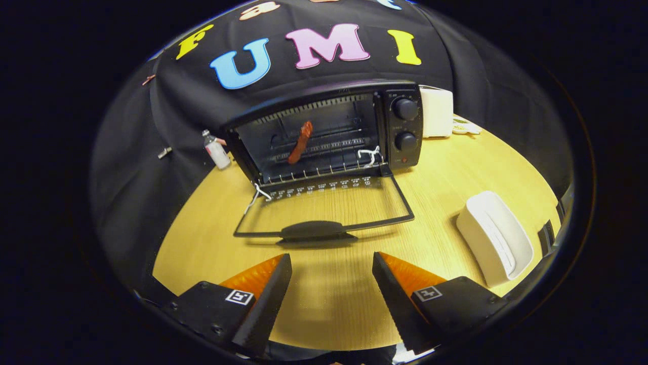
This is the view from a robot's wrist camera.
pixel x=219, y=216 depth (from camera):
33.2 cm
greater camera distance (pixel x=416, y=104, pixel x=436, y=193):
pixel x=436, y=193
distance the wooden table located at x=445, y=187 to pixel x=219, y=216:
49.1 cm
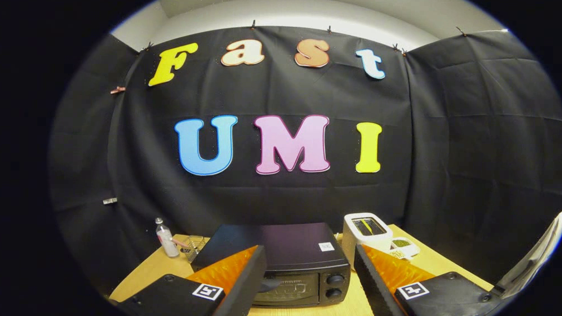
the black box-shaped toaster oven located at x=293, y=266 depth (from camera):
27.9 cm
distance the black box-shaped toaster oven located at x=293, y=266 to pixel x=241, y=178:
61.1 cm
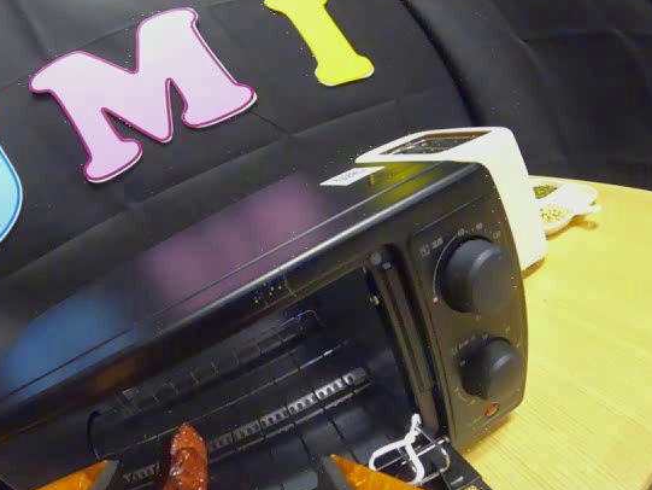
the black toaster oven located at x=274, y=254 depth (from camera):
15.8 cm
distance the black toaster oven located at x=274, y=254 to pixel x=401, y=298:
6.1 cm
